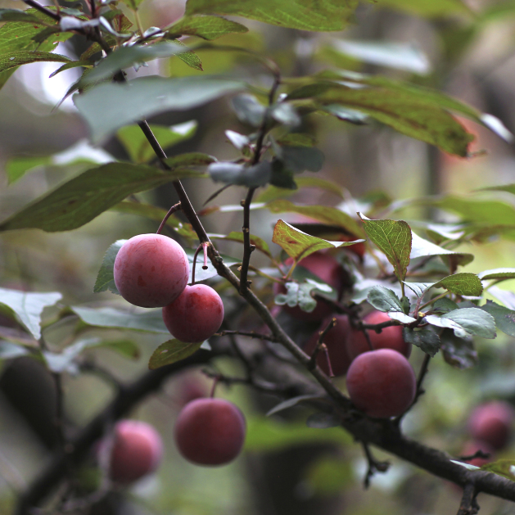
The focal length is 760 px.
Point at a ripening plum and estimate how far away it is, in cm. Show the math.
Position in the image: (151, 270)
Endpoints: (115, 279), (188, 261)
Span in pixels = √((188 - 115)² + (279 - 261)²) = 75 px
Real span ≈ 2.6 cm
Depth = focal length × real span / span in pixels = 760 × 2.6 / 75 = 26.3 cm
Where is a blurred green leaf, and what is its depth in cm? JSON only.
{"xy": [88, 196], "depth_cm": 24.8}
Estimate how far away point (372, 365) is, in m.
0.30
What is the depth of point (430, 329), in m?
0.28
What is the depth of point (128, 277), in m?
0.26
